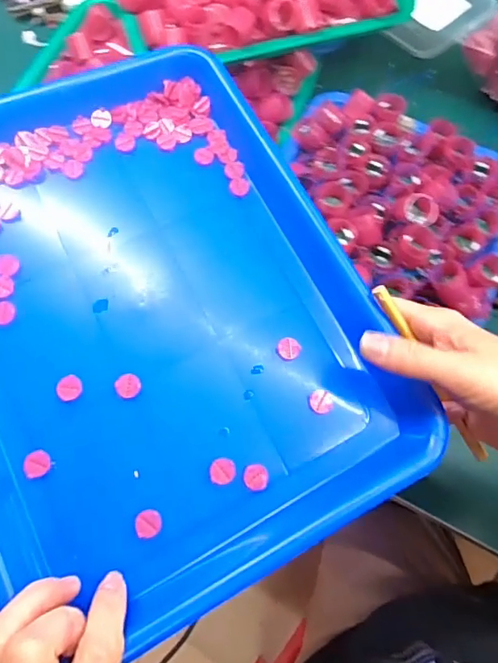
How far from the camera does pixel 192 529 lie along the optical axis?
0.29 metres

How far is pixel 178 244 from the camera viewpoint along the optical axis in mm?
331

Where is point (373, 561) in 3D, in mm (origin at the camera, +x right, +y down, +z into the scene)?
(147, 267, 612)

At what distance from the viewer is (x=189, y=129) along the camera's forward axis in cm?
35.5

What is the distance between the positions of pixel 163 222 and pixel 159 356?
0.09 meters

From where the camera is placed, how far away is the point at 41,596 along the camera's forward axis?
24.5cm

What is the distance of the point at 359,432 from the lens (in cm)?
30.4

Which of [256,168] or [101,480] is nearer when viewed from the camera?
[101,480]

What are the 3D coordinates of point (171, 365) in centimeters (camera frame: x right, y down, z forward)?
(-4.7, 1.9, 30.5)

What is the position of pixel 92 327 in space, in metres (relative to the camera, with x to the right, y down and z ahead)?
(-0.096, -0.004, 0.308)

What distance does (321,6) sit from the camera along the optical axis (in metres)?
0.53

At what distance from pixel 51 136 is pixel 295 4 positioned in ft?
1.07

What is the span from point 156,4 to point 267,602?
1078 mm

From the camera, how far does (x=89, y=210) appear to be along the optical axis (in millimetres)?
331

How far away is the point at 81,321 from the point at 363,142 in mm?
364

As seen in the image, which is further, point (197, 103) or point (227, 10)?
point (227, 10)

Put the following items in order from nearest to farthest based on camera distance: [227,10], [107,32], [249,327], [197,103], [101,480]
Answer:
[101,480]
[249,327]
[197,103]
[227,10]
[107,32]

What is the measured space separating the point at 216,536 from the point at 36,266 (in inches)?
7.69

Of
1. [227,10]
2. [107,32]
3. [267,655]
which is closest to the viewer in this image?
[227,10]

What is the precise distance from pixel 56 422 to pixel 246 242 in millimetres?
163

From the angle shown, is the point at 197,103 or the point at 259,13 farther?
the point at 259,13

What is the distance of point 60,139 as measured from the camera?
340 millimetres

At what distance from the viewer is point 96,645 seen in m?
0.24
